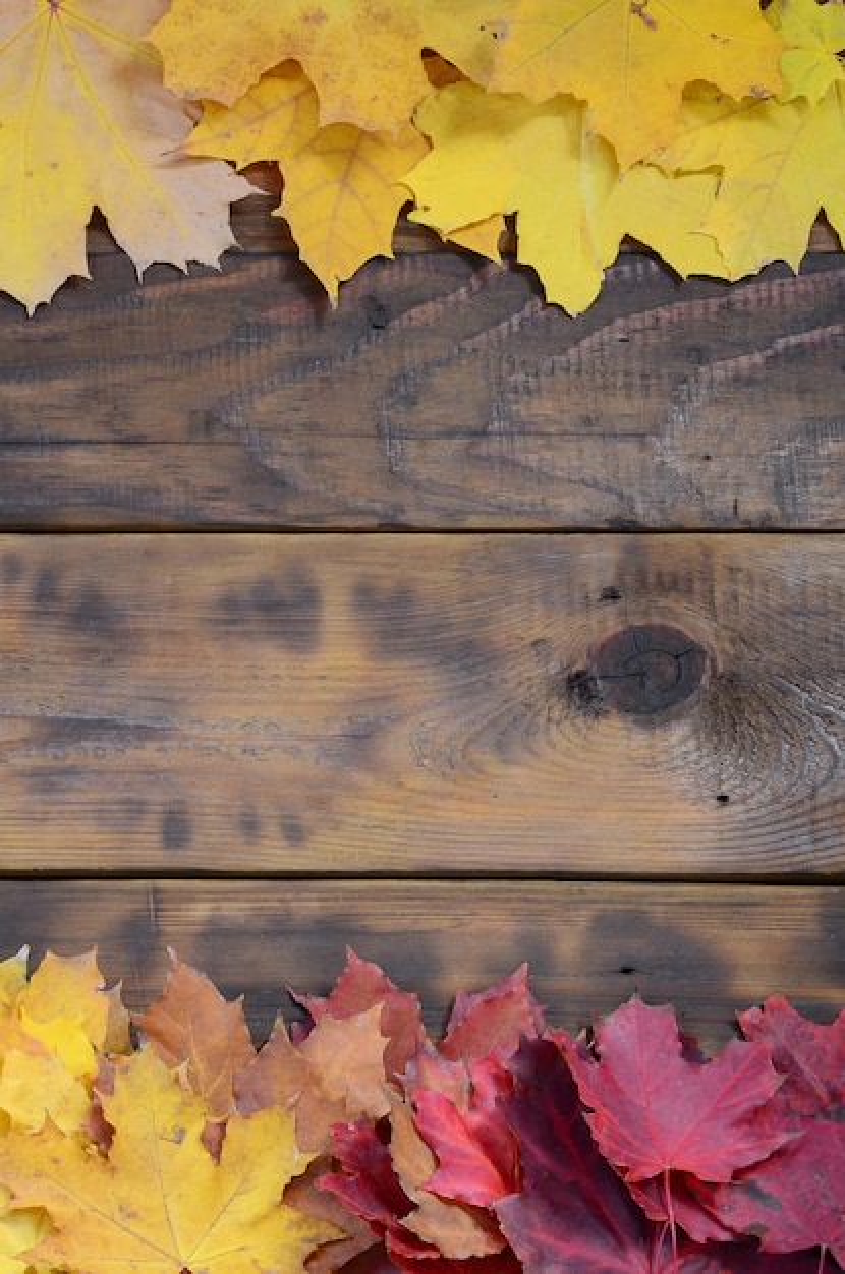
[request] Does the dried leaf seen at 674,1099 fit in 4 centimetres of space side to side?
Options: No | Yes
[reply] No
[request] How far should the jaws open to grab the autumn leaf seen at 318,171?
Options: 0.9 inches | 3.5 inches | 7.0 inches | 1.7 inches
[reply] 3.5 inches
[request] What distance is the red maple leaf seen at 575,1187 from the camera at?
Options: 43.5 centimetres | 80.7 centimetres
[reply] 80.7 centimetres
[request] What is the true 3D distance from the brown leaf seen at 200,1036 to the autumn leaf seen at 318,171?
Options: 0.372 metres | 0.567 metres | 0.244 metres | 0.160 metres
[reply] 0.372 metres
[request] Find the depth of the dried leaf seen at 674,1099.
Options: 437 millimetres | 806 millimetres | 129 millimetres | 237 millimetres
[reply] 806 millimetres
